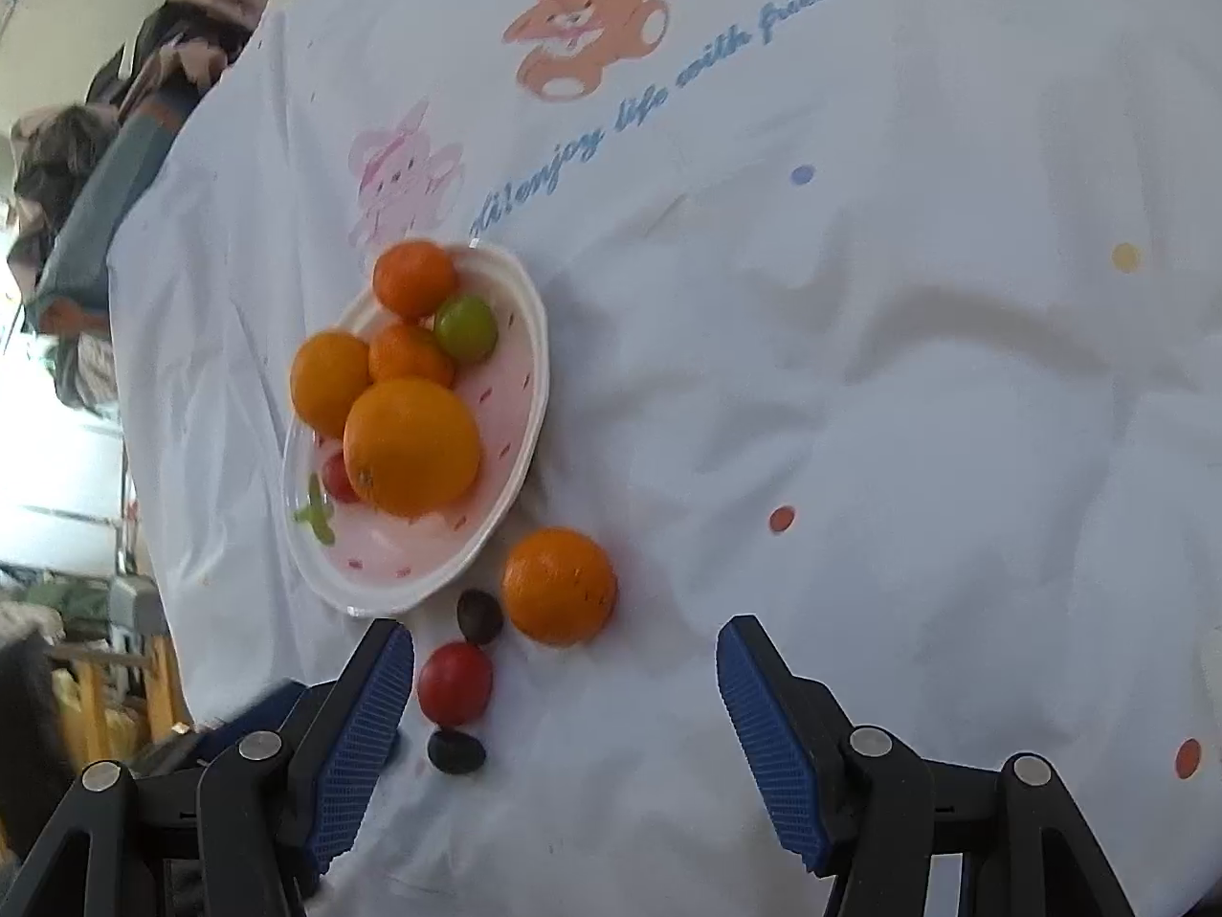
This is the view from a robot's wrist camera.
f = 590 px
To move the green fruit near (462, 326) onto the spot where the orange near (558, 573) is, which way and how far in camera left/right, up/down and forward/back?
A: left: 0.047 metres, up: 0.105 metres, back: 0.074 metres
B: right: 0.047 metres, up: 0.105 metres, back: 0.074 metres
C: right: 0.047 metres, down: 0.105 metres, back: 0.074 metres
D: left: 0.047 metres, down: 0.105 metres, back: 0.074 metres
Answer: C
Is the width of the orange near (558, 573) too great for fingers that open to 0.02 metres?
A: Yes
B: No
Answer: A
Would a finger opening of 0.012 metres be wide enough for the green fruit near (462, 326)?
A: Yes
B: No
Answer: B
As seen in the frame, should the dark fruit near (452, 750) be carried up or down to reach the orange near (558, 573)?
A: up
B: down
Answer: A
